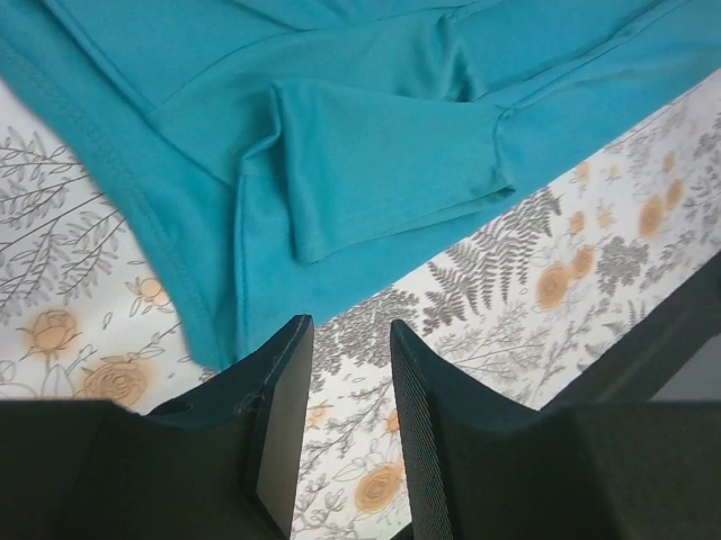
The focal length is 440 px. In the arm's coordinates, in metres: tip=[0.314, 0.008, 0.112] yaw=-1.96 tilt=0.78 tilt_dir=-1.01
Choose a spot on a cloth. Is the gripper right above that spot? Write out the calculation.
Cloth: pixel (291, 152)
Going straight down, the gripper lands at: (259, 266)
Offset right in the picture ≈ 0.013 m
Offset up in the picture ≈ 0.057 m
Picture right, in the arm's axes = (cos(yaw), sin(yaw)) = (cos(-1.96), sin(-1.96)) = (-0.379, -0.925)
Picture up, in the arm's axes = (-sin(yaw), cos(yaw)) = (0.925, -0.379)
Move = offset right × picture right + offset up × picture up = 0.013 × (-0.379, -0.925) + 0.057 × (0.925, -0.379) = (0.048, -0.034) m
Goal = tip + move = (0.314, 0.008) + (0.048, -0.034) = (0.362, -0.026) m
Distance to move = √(0.048² + (-0.034)²) = 0.059 m
Lined up (within 0.02 m)? 0.059 ≥ 0.02, so no
